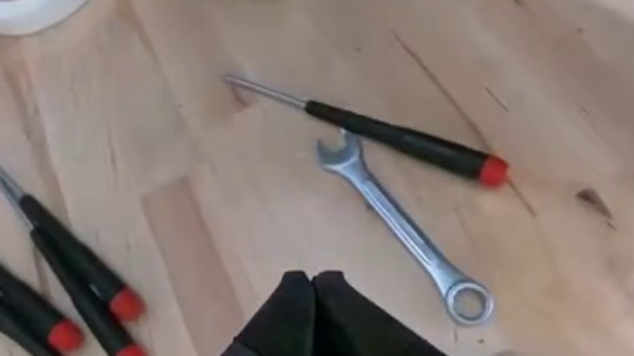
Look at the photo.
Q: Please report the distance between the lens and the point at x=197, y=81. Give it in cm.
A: 33.2 cm from the camera.
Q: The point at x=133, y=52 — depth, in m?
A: Its depth is about 0.353 m.
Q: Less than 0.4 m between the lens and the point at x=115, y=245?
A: yep
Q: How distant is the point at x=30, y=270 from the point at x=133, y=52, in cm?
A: ~15.6 cm
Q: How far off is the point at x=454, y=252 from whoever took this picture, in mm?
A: The point at x=454, y=252 sits about 263 mm away.
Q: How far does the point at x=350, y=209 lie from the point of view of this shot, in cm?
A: About 28.0 cm from the camera.
